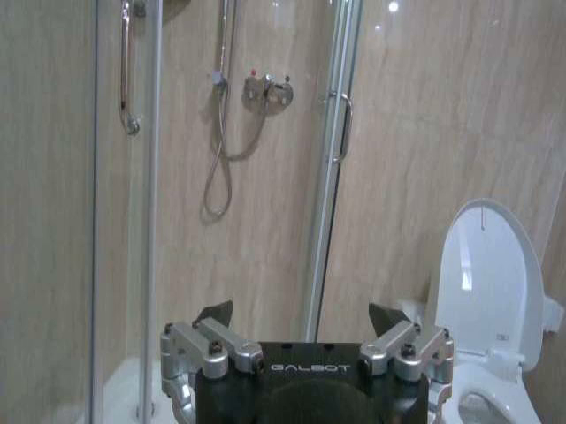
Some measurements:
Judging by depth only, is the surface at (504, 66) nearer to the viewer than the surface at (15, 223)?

no

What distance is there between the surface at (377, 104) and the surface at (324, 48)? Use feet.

approximately 1.0 ft

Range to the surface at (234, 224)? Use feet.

approximately 4.2 ft

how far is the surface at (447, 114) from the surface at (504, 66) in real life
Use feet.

approximately 0.9 ft

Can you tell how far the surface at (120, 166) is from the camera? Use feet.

approximately 3.8 ft

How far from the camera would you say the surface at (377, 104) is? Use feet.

approximately 4.1 ft

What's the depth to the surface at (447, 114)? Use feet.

approximately 4.1 ft

